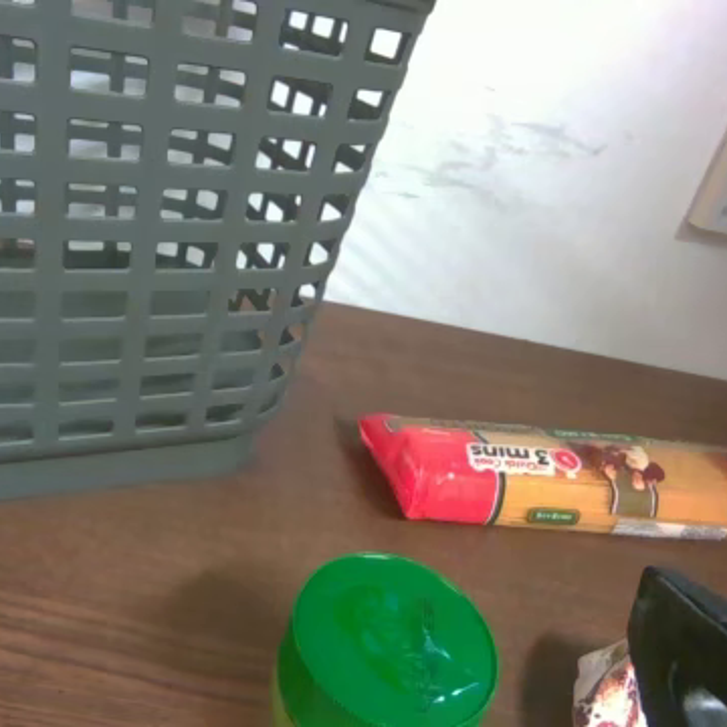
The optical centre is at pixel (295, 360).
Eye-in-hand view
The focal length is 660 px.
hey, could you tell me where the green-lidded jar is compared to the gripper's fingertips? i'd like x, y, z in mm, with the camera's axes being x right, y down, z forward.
(28, 52, 98)
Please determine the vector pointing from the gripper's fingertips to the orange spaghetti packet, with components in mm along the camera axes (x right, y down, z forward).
(128, 31, 281)
